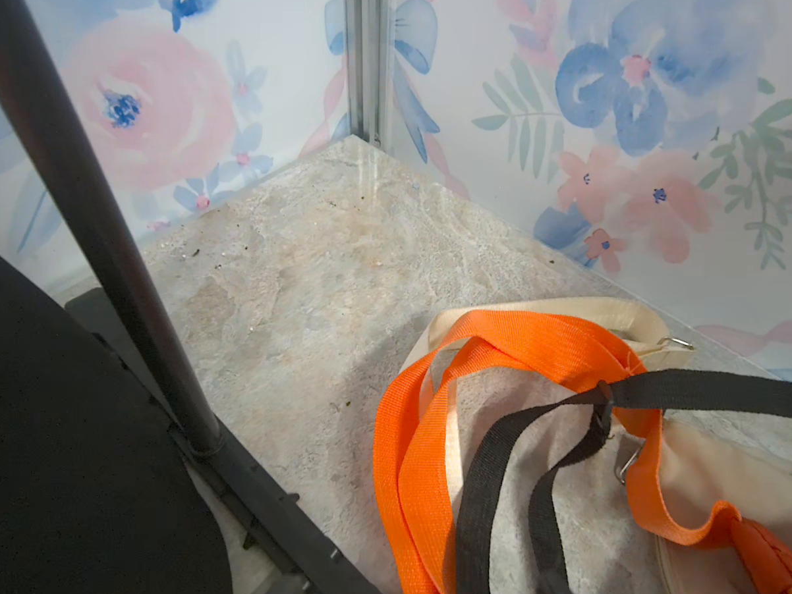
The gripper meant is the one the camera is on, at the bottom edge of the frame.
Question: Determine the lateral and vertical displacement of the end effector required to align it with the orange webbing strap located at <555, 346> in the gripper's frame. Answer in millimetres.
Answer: right 87, down 45

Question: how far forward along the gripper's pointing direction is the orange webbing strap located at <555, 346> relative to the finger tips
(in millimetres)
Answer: 193

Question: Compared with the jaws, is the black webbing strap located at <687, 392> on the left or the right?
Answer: right

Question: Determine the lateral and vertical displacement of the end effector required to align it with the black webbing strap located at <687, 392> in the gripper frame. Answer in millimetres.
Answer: right 148, down 47

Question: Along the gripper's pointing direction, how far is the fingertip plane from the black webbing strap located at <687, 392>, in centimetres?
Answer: 14.4

